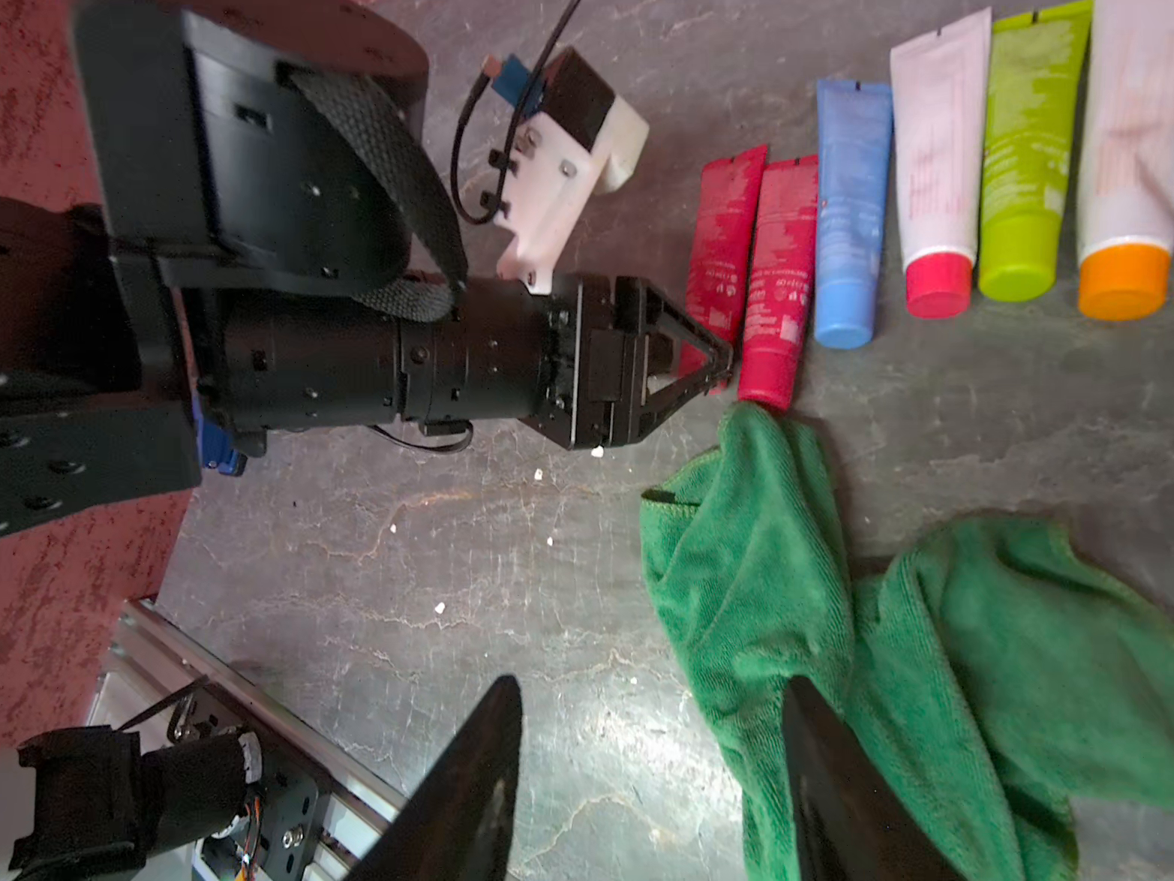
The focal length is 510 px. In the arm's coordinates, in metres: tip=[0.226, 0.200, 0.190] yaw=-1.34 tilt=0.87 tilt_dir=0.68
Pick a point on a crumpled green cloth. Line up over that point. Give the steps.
Crumpled green cloth: pixel (953, 666)
Spot straight below the gripper: (810, 642)
Offset right in the image ≈ 0.054 m
Offset up in the image ≈ -0.007 m
Image right, in the arm's axes = (cos(yaw), sin(yaw)) = (cos(-1.34), sin(-1.34)) = (0.229, -0.973)
Image up, in the arm's axes = (-sin(yaw), cos(yaw)) = (0.973, 0.229)
Move = offset right · image right + offset up · image up = 0.054 · (0.229, -0.973) + (-0.007) · (0.973, 0.229) = (0.006, -0.054) m
Target = tip + move = (0.226, 0.200) + (0.006, -0.054) = (0.232, 0.146) m
Length of the move = √(0.006² + (-0.054)²) = 0.054 m
Lined up already (within 0.02 m)? 0.054 ≥ 0.02, so no
